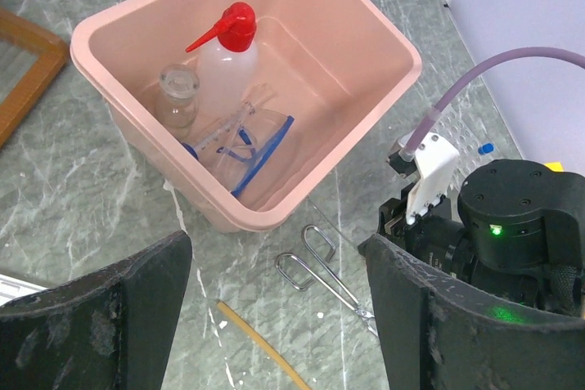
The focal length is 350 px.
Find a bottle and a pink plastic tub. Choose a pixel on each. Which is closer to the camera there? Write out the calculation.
Bottle: at (227, 63), depth ≈ 35.0 cm
Pink plastic tub: at (339, 61), depth ≈ 45.1 cm
Depths: 35.0 < 45.1
Closer: bottle
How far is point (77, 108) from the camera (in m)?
0.38
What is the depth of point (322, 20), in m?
0.43
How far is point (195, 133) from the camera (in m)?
0.41
